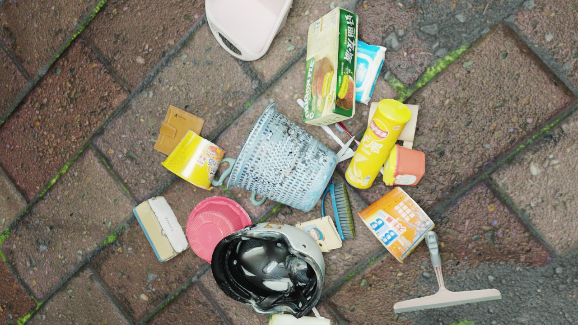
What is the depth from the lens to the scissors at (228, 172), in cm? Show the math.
Edge pixels: (213, 178), (263, 203)
Real span across the line of sight ≈ 14.7 cm
Apparent span = √((263 - 213)² + (203 - 178)²) = 56 px
Focal length ≈ 410 px
Distance = focal length × real span / apparent span = 410 × 14.7 / 56 = 107.6 cm
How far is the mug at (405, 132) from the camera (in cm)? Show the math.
Edge pixels: (367, 120), (415, 127)
Real span across the line of sight ≈ 11.2 cm
Apparent span = √((415 - 367)² + (127 - 120)²) = 49 px
Distance = focal length × real span / apparent span = 410 × 11.2 / 49 = 93.7 cm
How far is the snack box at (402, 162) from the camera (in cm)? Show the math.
Edge pixels: (380, 169), (425, 169)
Real span across the line of sight ≈ 10.2 cm
Apparent span = 425 - 380 = 45 px
Distance = focal length × real span / apparent span = 410 × 10.2 / 45 = 92.9 cm
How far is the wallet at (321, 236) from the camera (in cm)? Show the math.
Edge pixels: (312, 219), (327, 252)
Real span across the line of sight ≈ 8.8 cm
Apparent span = √((327 - 312)² + (252 - 219)²) = 36 px
Distance = focal length × real span / apparent span = 410 × 8.8 / 36 = 100.2 cm
